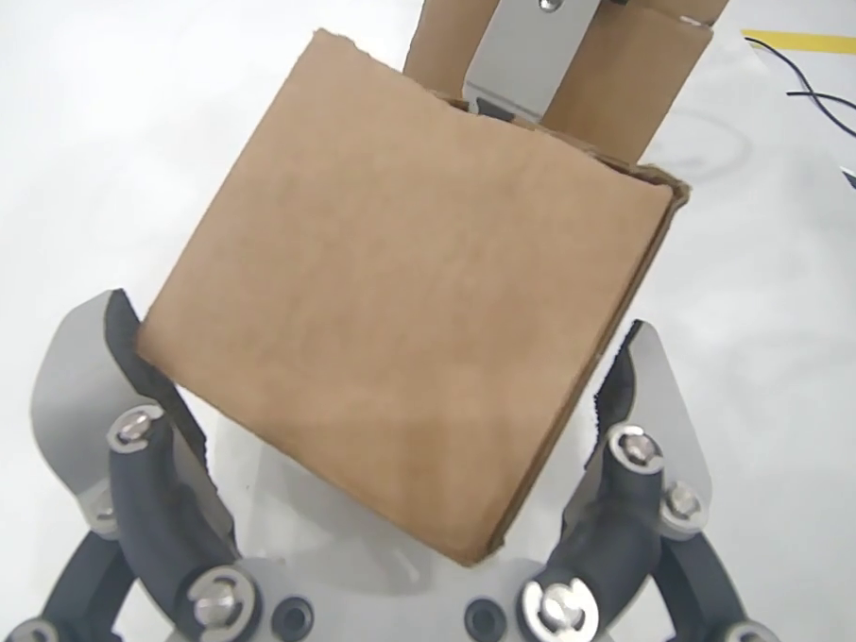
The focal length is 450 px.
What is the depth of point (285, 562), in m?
0.142
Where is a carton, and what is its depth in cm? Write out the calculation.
Pixel: (423, 266)
Opposite edges: (221, 187), (588, 382)
Apparent size = sqrt((588 - 221)^2 + (382 - 187)^2) = 416 px
Actual size ≈ 8.9 cm
Depth = focal length * actual size / apparent size = 450 * 8.9 / 416 = 9.6 cm
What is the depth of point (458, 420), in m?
0.092
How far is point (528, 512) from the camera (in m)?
0.150
